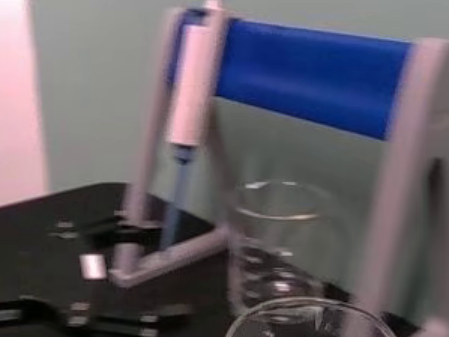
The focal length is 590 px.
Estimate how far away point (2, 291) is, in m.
0.344
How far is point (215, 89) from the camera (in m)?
0.518
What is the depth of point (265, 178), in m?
0.662
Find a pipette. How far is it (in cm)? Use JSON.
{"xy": [197, 72], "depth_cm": 50.5}
